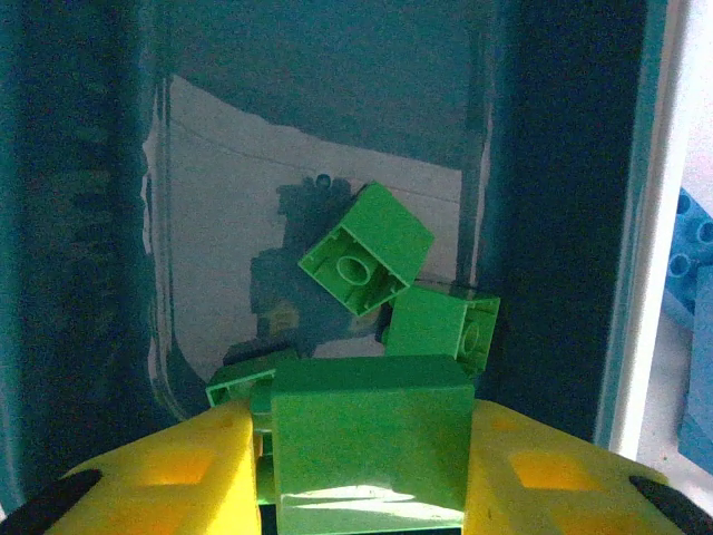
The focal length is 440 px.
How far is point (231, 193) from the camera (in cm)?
16.7
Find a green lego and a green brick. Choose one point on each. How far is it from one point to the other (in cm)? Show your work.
Green lego: at (370, 256), depth: about 15.1 cm
Green brick: at (372, 431), depth: about 8.1 cm
Difference across the image: about 3.4 cm
Depth difference = 15.1 - 8.1 = 7.0 cm
Straight-line distance = sqrt(difference across the image^2 + depth difference^2) = sqrt(3.4^2 + 7.0^2) = 7.8 cm
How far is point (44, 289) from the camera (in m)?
0.115
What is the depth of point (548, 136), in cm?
14.6
